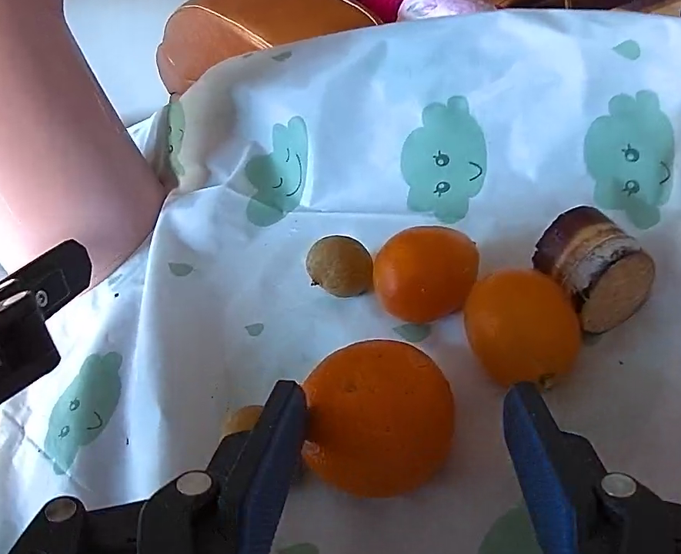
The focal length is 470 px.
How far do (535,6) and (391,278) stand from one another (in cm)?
206.0

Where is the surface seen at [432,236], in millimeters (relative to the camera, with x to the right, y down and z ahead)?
(33, -14, 166)

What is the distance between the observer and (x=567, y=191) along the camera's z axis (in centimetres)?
19.4

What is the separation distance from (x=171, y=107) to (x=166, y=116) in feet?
0.054

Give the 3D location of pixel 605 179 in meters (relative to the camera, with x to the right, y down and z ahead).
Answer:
(0.118, -0.044, 0.185)

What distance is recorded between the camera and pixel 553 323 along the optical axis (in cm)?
12.6

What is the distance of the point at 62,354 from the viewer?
241 millimetres

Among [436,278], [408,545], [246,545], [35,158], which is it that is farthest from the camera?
[35,158]

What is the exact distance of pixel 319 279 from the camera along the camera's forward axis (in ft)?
0.635

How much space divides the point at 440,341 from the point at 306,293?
0.069 m

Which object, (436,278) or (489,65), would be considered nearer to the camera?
(436,278)

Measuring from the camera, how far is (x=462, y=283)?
0.164m

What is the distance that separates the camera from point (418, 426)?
120 millimetres

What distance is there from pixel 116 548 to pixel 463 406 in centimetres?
11.3

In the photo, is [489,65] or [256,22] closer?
[489,65]

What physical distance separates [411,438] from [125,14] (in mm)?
2299

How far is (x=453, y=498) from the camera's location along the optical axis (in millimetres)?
125

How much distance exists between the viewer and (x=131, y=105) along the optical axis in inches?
78.62

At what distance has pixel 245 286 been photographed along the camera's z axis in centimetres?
22.5

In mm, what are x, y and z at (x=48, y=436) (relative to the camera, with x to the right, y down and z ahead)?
(-145, 76, 189)

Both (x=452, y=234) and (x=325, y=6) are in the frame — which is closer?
(x=452, y=234)

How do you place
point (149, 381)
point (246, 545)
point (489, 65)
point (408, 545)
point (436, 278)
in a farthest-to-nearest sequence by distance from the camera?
point (489, 65)
point (149, 381)
point (436, 278)
point (408, 545)
point (246, 545)

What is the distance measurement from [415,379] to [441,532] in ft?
0.151
